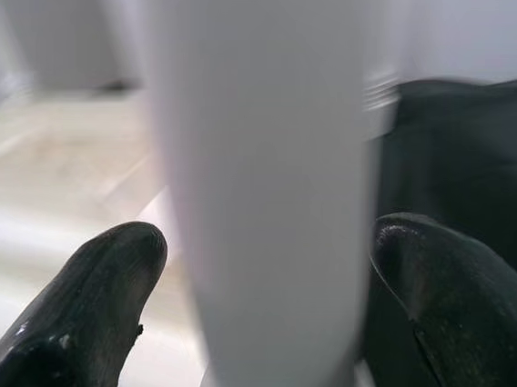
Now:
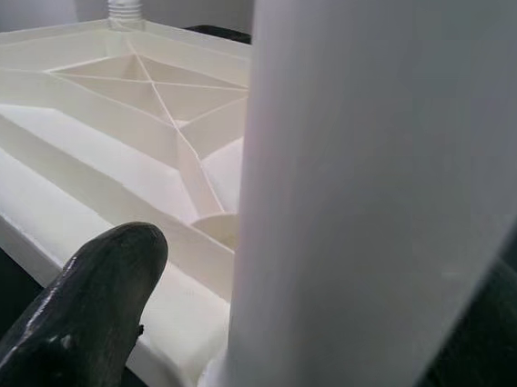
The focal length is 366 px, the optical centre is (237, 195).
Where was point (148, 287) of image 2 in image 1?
on the gripper
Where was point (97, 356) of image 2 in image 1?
on the gripper
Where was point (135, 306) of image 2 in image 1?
on the gripper
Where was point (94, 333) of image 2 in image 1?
on the gripper
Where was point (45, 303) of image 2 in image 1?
on the gripper
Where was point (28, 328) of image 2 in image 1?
on the gripper
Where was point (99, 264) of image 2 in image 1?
on the gripper
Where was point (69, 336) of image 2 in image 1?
on the gripper
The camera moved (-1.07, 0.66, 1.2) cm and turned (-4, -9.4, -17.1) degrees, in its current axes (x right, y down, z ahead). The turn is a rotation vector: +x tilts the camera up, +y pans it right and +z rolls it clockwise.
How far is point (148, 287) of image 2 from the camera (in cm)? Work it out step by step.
In image 1: it moves with the camera, so can't triangulate
Depth by eye ≈ 8.7 cm
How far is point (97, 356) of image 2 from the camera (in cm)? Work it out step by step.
In image 1: it moves with the camera, so can't triangulate
Depth by eye ≈ 6.2 cm
